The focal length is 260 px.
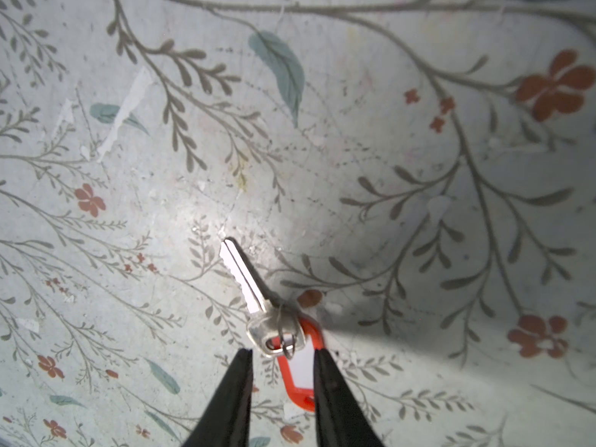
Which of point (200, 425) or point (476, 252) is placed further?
point (476, 252)

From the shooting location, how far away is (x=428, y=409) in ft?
0.37

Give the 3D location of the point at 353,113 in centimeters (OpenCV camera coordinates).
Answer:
(1.7, -3.2, 7.9)

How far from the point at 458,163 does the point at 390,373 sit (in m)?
0.08

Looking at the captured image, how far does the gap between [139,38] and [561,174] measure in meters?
0.14

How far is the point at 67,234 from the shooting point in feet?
0.38

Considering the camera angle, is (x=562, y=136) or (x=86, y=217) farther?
(x=86, y=217)

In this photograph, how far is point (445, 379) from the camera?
0.11 m

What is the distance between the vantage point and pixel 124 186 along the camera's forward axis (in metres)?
0.10

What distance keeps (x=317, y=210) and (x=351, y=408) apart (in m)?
0.06

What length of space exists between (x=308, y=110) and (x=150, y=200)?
0.232ft

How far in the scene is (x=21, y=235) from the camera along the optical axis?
0.12m

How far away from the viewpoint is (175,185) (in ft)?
0.32

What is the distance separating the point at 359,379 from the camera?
11.5 cm

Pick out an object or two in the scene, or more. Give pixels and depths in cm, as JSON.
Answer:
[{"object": "keys", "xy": [273, 334], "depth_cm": 10.2}]

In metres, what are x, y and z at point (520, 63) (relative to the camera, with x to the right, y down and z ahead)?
(0.058, -0.039, 0.069)

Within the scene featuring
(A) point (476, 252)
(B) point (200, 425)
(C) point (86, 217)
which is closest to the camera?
(B) point (200, 425)

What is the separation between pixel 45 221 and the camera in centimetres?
11.4
